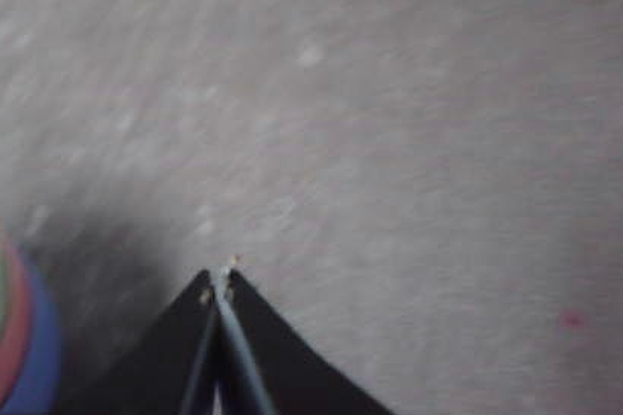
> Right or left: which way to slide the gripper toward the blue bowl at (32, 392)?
left
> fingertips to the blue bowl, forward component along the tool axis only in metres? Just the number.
0.14
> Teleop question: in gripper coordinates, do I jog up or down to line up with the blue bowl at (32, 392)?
down
